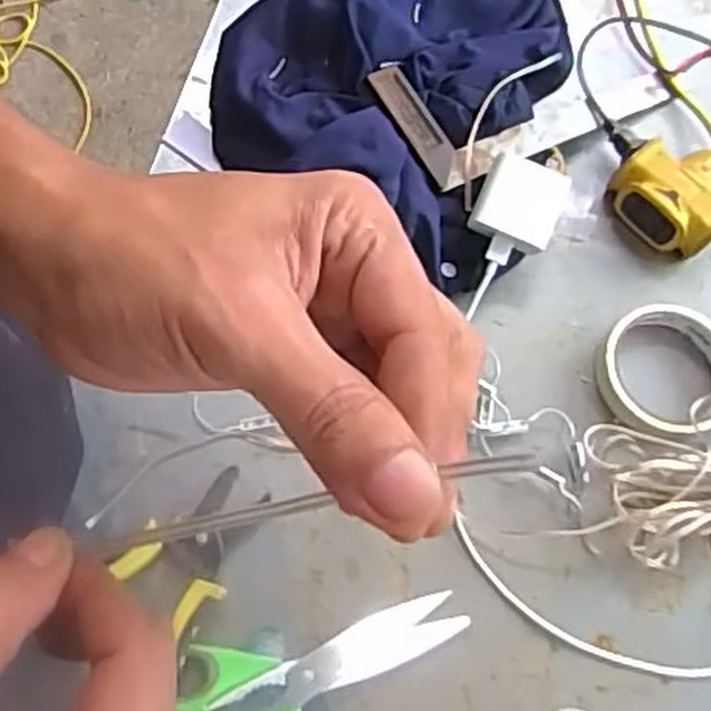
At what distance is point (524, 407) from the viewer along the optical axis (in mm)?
633

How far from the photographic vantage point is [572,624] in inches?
23.54

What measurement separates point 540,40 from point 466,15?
0.07 m

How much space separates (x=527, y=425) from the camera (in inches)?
24.27

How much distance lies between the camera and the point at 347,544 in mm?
600

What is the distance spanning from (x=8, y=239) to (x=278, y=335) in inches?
3.04

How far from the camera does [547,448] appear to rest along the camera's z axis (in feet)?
2.04

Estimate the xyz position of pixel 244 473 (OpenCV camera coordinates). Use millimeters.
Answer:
(-77, 77, 599)

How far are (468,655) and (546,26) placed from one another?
48.2 cm

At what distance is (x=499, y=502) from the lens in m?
0.62

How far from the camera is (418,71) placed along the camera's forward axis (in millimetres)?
661

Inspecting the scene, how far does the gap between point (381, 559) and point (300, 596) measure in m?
0.06

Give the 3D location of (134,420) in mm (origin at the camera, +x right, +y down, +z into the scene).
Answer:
(-157, 43, 607)

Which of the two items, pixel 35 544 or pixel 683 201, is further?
pixel 683 201

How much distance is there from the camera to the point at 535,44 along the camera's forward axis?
68.8 cm

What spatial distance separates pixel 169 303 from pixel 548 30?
60.8 cm

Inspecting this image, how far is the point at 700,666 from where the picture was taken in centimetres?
59.7

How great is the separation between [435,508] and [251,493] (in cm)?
41.7

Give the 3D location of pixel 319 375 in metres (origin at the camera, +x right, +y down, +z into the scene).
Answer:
(-0.009, 0.003, 0.193)
